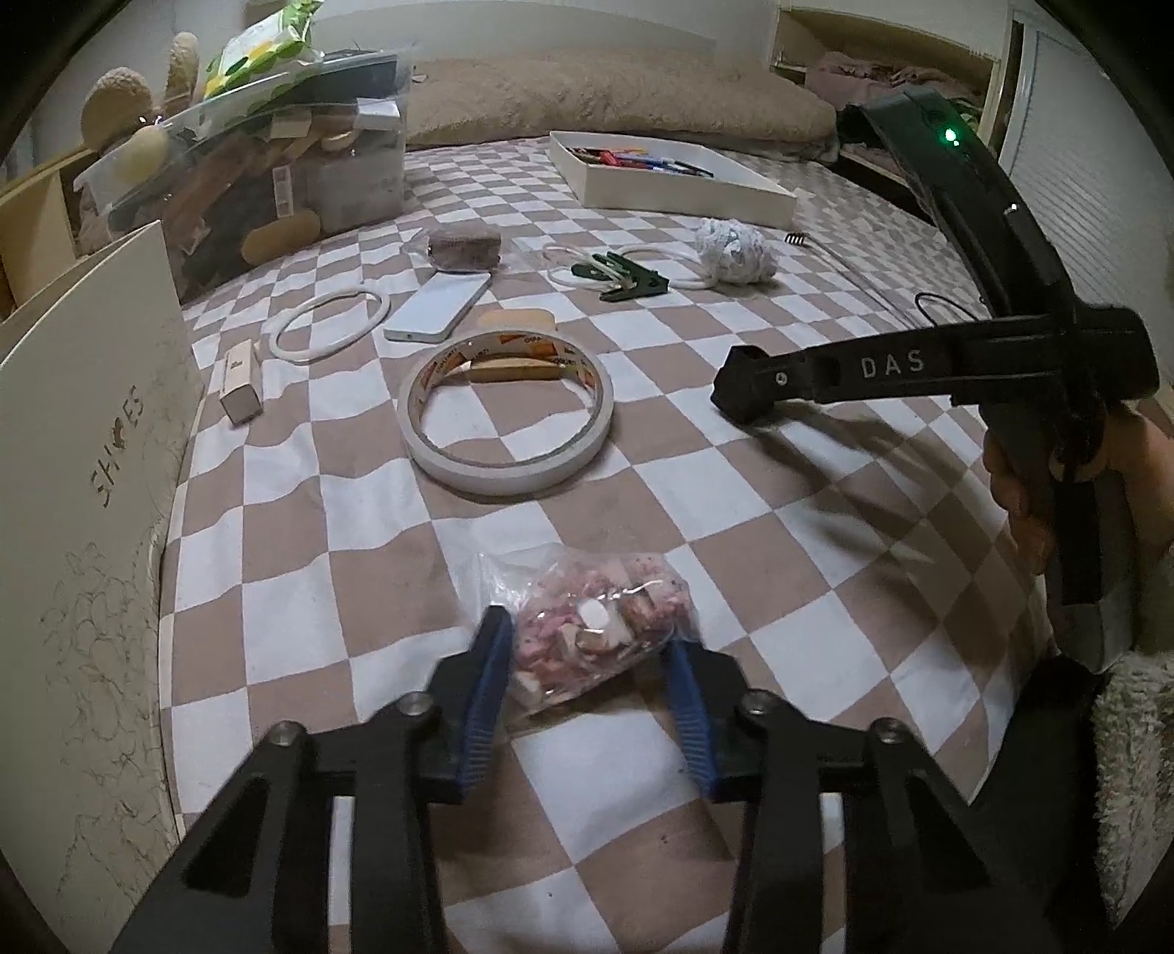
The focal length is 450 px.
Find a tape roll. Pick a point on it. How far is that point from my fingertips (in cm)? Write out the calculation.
Where the fingertips would meet: at (581, 621), depth: about 13.1 cm
Tape roll: at (532, 475), depth: about 15.6 cm
Forward = object depth - fingertip depth = 15.6 - 13.1 = 2.5 cm
Right of the fingertips: about -1.7 cm
Down from the fingertips: about -4.5 cm
Total distance = sqrt(forward^2 + right^2 + down^2) = sqrt(2.5^2 + (-1.7)^2 + (-4.5)^2) = 5.4 cm
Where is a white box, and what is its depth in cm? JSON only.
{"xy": [735, 194], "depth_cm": 40.3}
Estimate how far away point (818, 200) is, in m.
0.604
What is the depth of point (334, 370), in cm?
20.1
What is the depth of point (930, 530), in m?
0.162
